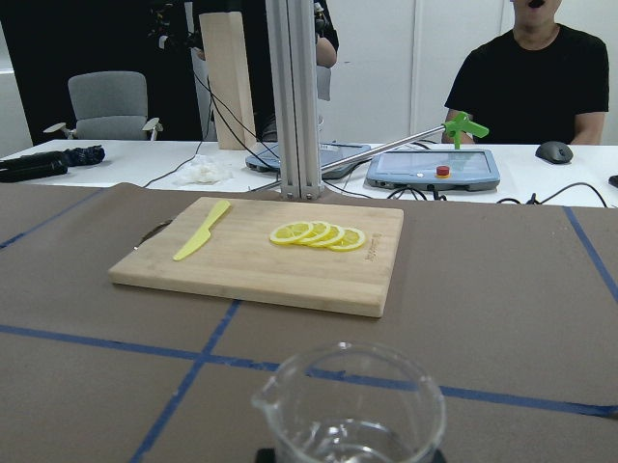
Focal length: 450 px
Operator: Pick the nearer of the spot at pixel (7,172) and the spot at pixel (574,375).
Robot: The spot at pixel (574,375) is in front.
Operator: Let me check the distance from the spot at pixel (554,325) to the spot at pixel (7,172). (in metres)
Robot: It's about 1.35 meters.
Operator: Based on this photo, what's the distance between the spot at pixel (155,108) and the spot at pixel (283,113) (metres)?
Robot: It comes to 2.22 meters.
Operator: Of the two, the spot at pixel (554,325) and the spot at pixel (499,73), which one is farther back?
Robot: That's the spot at pixel (499,73).
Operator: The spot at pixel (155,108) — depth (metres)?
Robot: 2.64 meters from the camera.
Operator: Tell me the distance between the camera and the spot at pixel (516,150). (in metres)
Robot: The depth is 1.23 meters.
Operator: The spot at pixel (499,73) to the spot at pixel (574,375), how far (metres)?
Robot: Somewhere around 1.39 meters.
